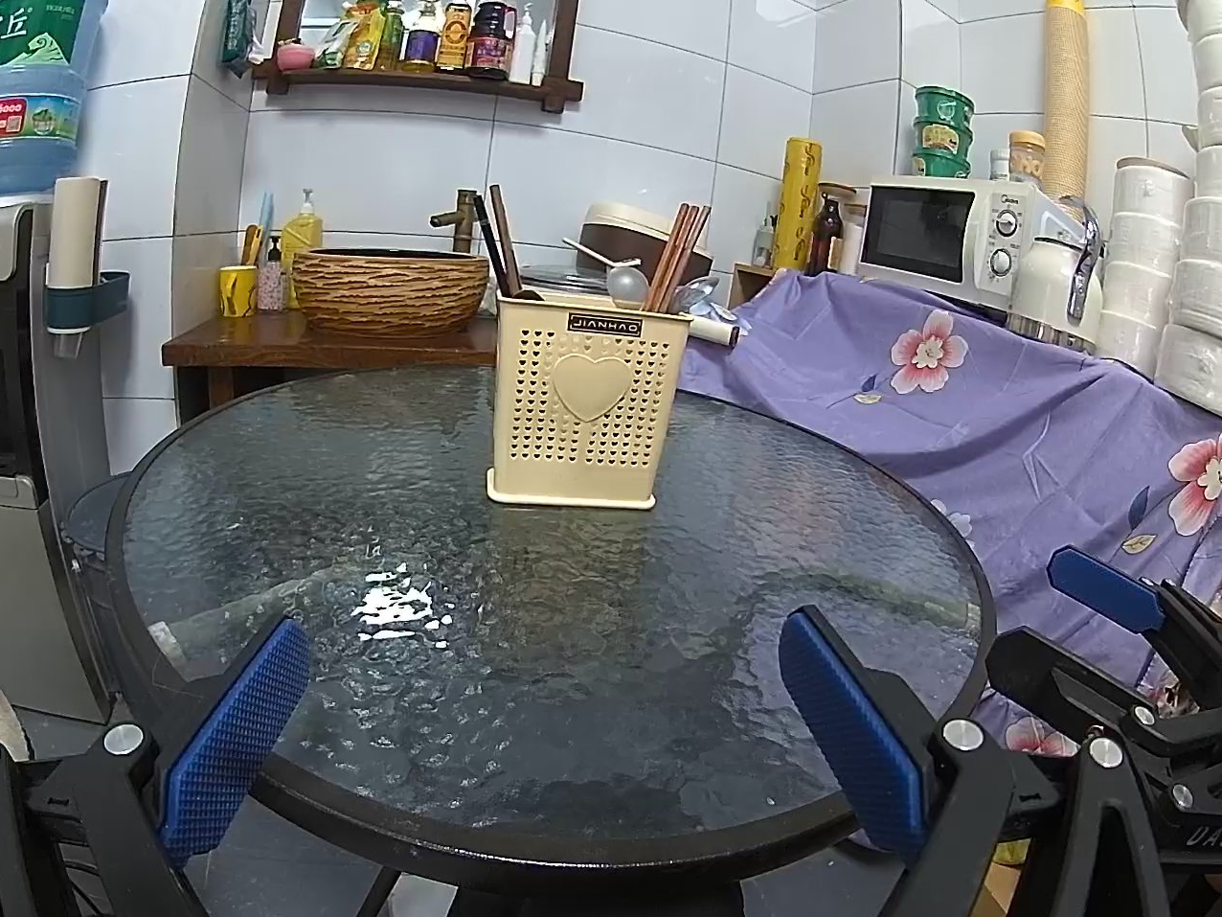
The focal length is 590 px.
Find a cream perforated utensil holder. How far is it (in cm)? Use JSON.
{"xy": [586, 374], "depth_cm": 42.1}
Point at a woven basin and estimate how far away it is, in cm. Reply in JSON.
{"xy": [347, 291], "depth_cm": 93.3}
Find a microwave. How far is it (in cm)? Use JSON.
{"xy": [942, 235], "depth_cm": 90.5}
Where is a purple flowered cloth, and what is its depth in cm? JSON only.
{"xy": [1038, 447], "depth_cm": 60.6}
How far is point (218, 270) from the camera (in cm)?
109.9
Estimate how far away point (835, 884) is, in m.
0.695
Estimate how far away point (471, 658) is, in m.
0.285
